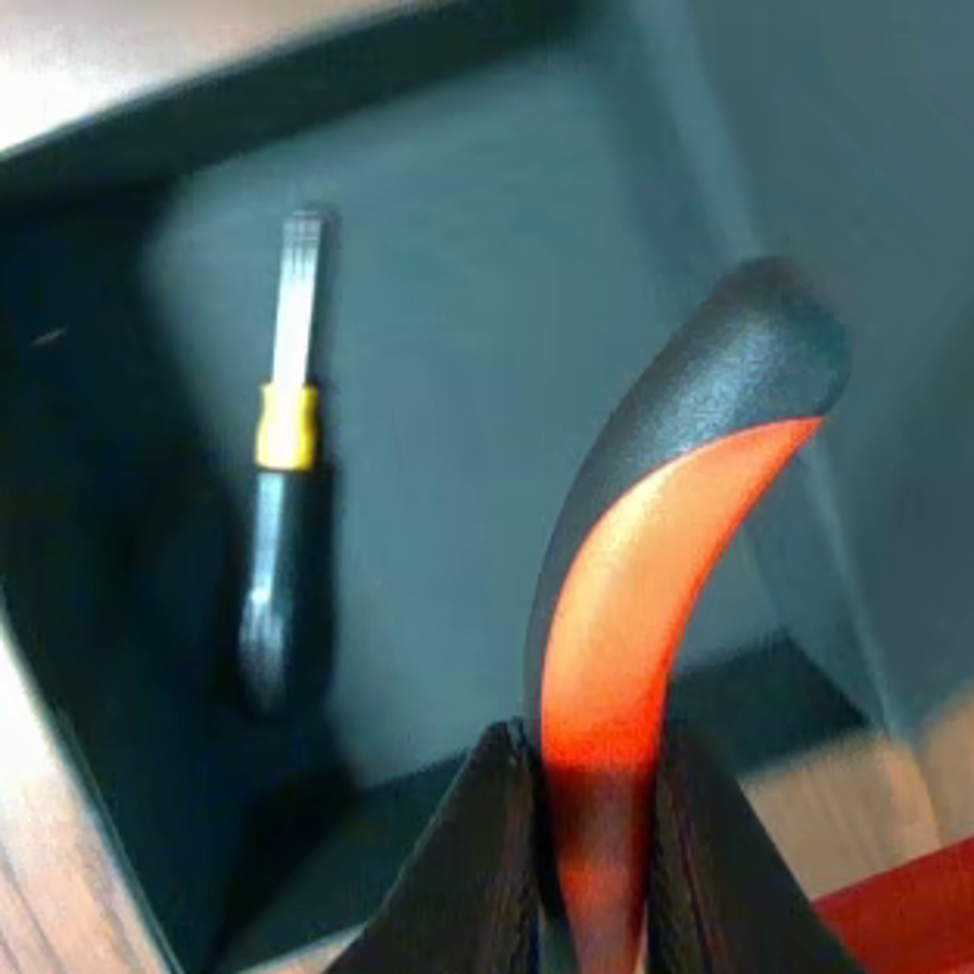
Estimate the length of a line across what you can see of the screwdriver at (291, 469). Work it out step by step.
True span ≈ 14.8 cm
Edges: (269, 711), (315, 212)
Apparent span = √((315 - 269)² + (711 - 212)²) = 501 px
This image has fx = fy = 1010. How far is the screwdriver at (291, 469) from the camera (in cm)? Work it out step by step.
Depth = focal length × true span / apparent span = 1010 × 14.8 / 501 = 29.8 cm
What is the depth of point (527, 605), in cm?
31.6
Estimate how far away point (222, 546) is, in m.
0.302
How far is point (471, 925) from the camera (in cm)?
5.9
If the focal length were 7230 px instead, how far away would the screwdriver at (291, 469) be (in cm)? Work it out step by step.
Depth = focal length × true span / apparent span = 7230 × 14.8 / 501 = 213.6 cm
